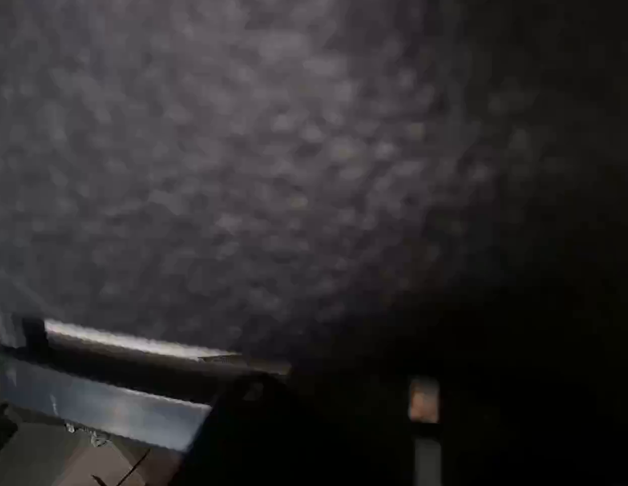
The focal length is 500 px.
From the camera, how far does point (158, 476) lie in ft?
7.785

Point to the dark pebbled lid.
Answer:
(279, 120)

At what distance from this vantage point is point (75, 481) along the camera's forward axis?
217.6 centimetres

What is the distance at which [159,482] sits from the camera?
95.07 inches

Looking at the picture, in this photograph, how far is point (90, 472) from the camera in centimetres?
224.5
